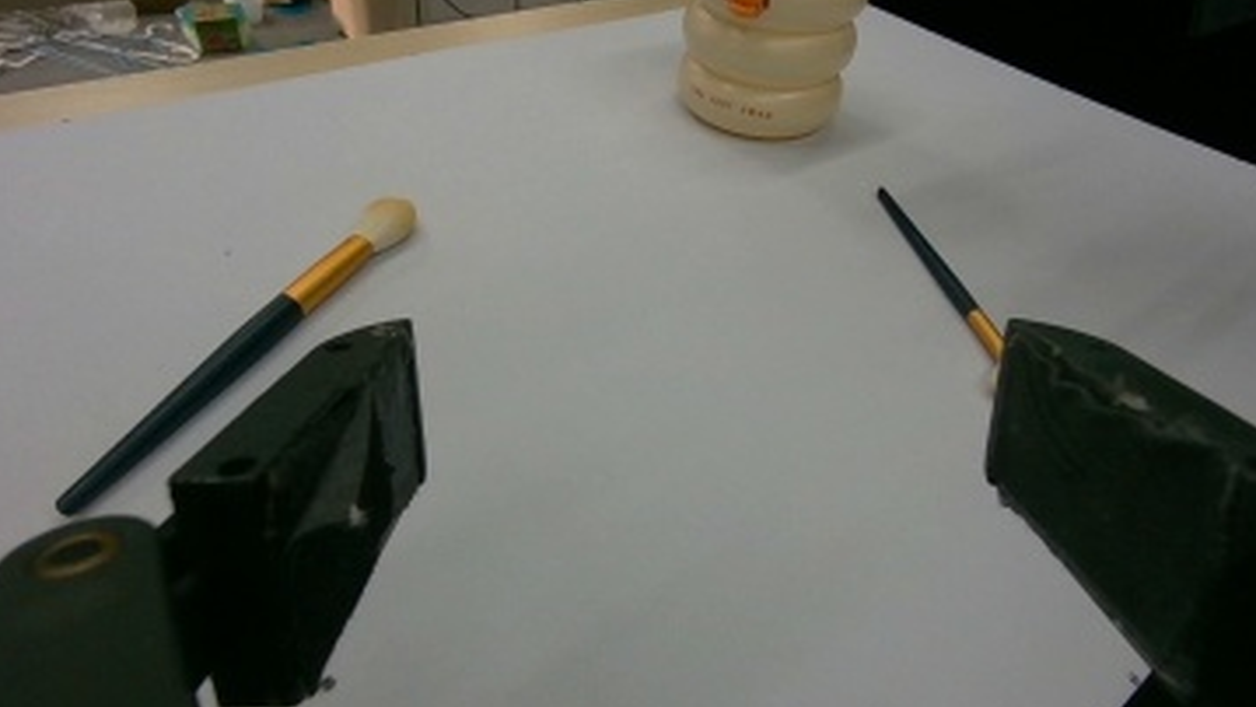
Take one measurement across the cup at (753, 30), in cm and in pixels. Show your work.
True size ≈ 10.1 cm
Endpoints: (683, 22), (856, 42)
Size in the image = √((856 - 683)² + (42 - 22)²) = 174 px
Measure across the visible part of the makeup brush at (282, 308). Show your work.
True size ≈ 17.2 cm
Endpoints: (57, 498), (408, 203)
Size in the image = √((408 - 57)² + (498 - 203)²) = 459 px
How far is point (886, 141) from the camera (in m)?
0.472
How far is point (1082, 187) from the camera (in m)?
0.451
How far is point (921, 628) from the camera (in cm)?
22.7
